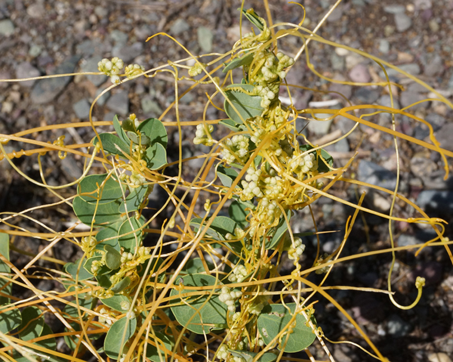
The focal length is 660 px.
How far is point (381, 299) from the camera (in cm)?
30.0
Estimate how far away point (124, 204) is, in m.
0.21
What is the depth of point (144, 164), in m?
0.21
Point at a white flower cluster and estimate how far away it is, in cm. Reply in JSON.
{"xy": [251, 184], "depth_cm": 18.9}
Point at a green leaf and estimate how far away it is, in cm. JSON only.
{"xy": [197, 307], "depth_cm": 20.2}
